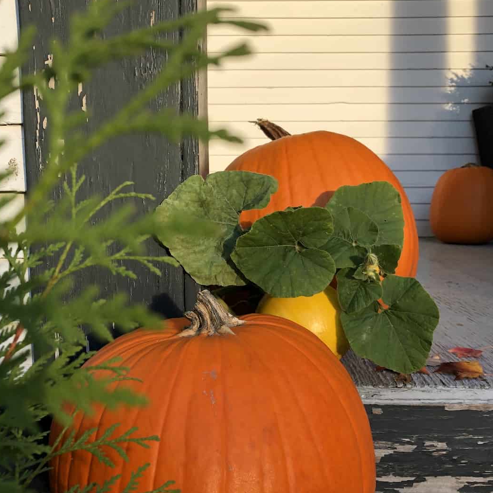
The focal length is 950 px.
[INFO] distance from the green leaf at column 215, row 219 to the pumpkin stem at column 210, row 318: 22.6 centimetres
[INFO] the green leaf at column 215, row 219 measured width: 14.3 centimetres
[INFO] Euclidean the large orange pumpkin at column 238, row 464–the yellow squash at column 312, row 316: 30.5 centimetres
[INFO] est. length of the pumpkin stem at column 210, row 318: 6.6 centimetres
